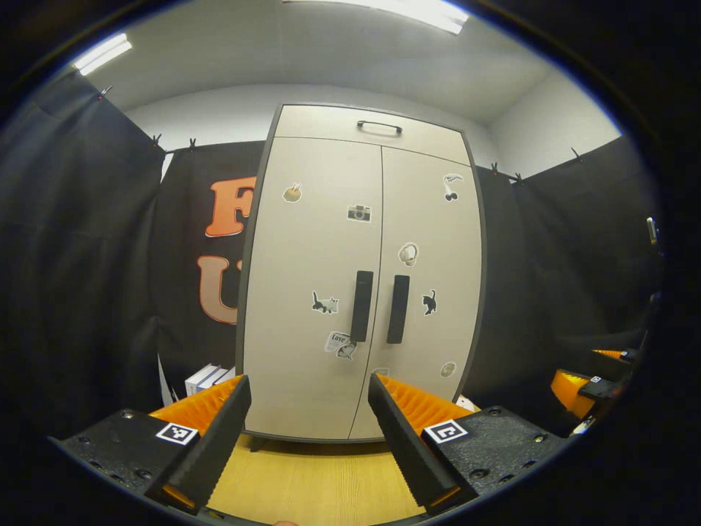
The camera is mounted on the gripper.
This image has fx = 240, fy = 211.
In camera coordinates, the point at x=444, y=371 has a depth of 44.4 cm.
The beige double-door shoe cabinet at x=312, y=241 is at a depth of 45.5 cm.
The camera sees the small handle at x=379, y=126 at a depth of 52.0 cm.
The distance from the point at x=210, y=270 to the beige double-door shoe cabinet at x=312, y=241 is 70.3 cm.
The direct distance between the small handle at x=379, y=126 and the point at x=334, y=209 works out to 31.0 cm.
